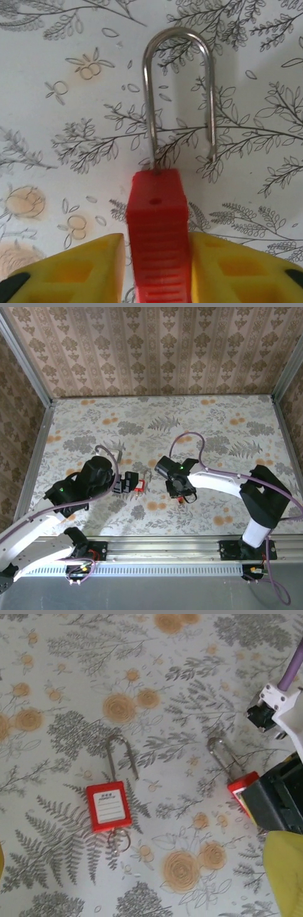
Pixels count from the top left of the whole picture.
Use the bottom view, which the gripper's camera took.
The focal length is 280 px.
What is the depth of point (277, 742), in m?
0.377
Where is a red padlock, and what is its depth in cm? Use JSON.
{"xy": [108, 806], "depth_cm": 27.5}
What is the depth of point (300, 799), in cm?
20.8
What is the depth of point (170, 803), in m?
0.312
